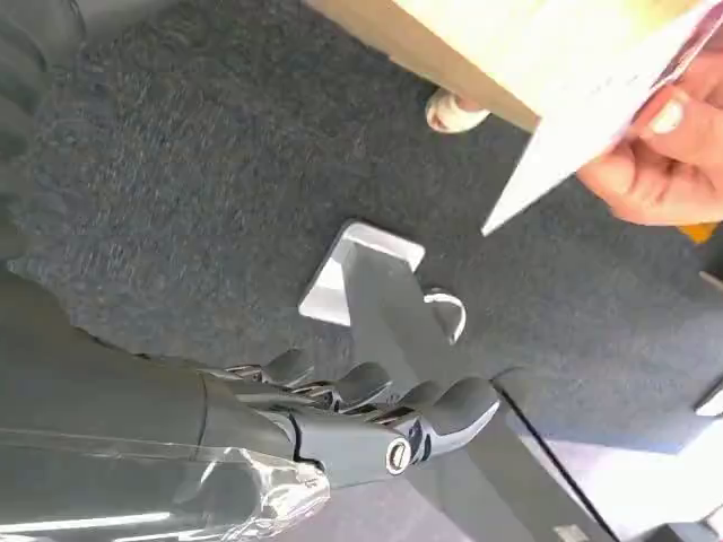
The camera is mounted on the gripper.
[request] Could you estimate how far point [525, 71] is from the camera?
[reply] Around 0.41 meters.
[request] Point [257, 208] is how far from the camera?
[reply] Maybe 1.18 meters.
[request] Depth estimate for point [356, 308], please.
[reply] Depth: 1.20 meters.
